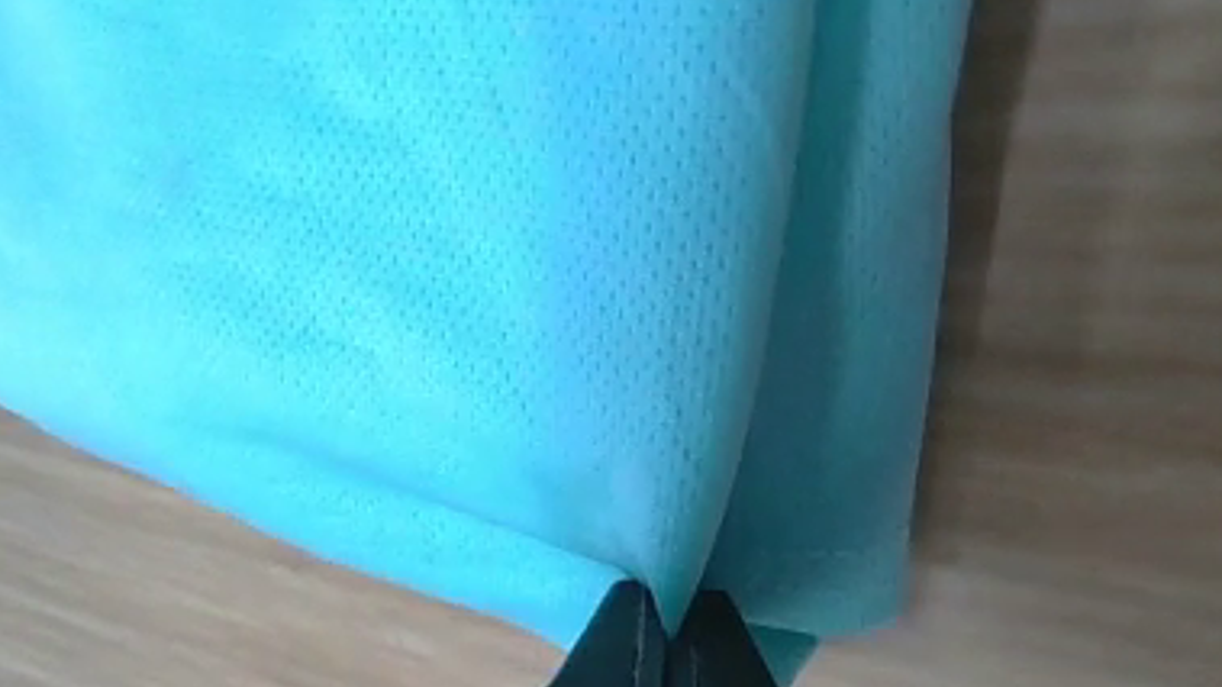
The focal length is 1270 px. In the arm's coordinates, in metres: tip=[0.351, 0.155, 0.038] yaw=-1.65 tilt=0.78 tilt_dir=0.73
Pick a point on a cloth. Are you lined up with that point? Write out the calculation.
Cloth: pixel (414, 91)
Spot straight below the gripper: (782, 541)
Error right in the image ≈ -0.042 m
Error up in the image ≈ 0.057 m
Image right, in the arm's axes = (cos(yaw), sin(yaw)) = (cos(-1.65), sin(-1.65)) = (-0.079, -0.997)
Image up, in the arm's axes = (-sin(yaw), cos(yaw)) = (0.997, -0.079)
Move = error right × image right + error up × image up = -0.042 × (-0.079, -0.997) + 0.057 × (0.997, -0.079) = (0.060, 0.037) m
Goal = tip + move = (0.351, 0.155) + (0.060, 0.037) = (0.411, 0.192) m
Distance to move = √(0.060² + 0.037²) = 0.070 m
Lined up (within 0.02 m)? 0.070 ≥ 0.02, so no
